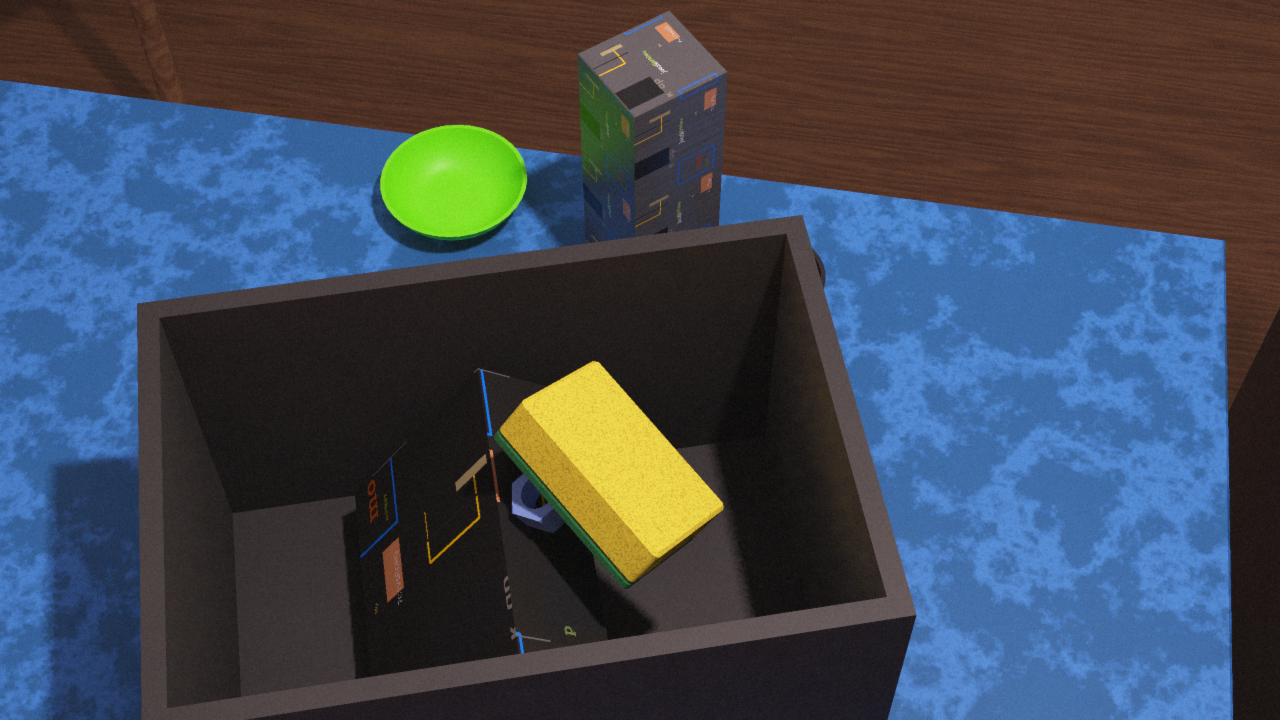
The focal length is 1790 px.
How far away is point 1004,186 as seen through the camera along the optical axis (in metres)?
2.201

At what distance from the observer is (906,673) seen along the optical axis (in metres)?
1.109

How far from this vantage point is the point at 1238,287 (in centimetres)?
211.2

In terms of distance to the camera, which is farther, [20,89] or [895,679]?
[20,89]

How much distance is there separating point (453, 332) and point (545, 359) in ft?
0.218

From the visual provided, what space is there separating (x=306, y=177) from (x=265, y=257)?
79mm

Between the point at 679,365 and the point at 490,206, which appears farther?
the point at 490,206

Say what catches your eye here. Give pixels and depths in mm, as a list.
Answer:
- box [651,132]: 1130 mm

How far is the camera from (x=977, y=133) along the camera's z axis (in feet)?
7.385

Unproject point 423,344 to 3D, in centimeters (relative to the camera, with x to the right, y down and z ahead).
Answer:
(-12.8, -0.9, 105.5)

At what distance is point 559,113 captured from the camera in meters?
2.271

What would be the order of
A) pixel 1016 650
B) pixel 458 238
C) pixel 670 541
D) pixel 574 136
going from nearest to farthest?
pixel 670 541, pixel 1016 650, pixel 458 238, pixel 574 136

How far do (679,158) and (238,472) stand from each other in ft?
1.140

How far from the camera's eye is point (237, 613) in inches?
44.49

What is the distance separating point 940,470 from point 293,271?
480 mm

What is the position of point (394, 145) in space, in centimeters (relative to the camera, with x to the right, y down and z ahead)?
(-18.6, -16.3, 135.8)

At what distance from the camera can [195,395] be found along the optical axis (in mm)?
1058

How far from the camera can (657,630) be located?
3.684 ft
